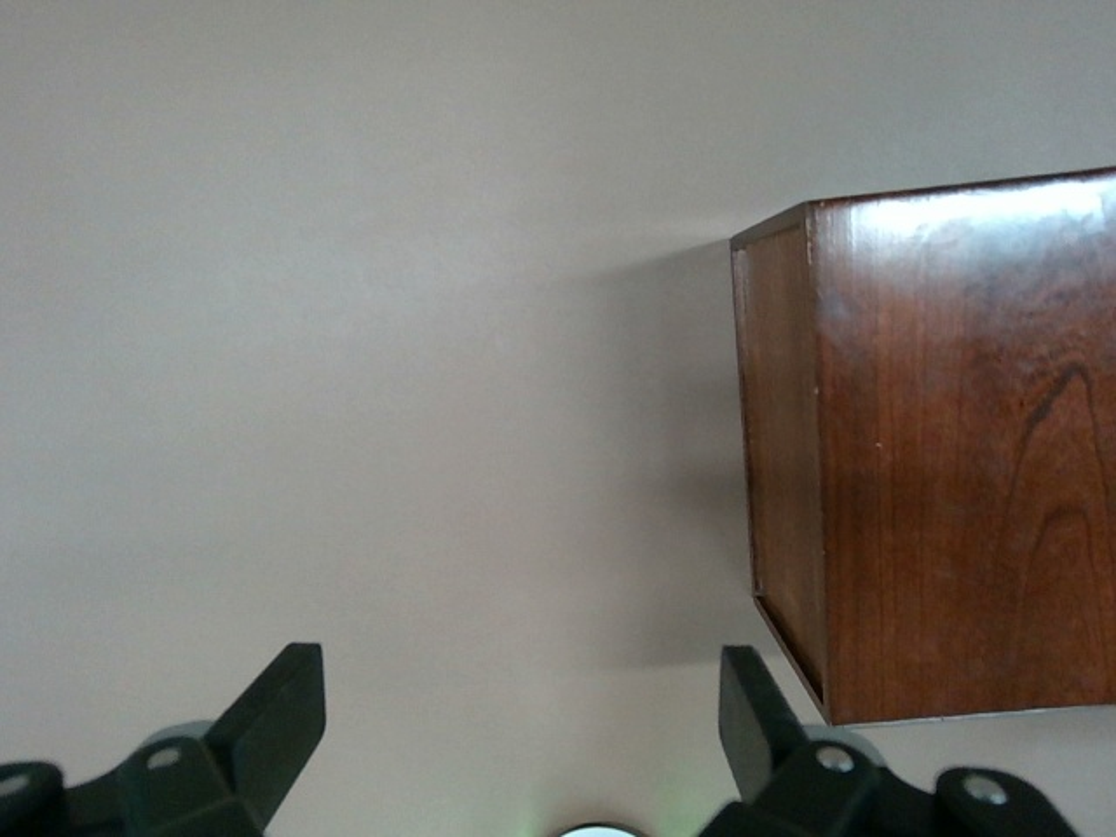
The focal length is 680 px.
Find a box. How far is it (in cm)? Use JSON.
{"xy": [942, 454], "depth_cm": 41.9}
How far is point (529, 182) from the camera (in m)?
0.601
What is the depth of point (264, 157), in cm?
60.4
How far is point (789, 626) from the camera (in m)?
0.537
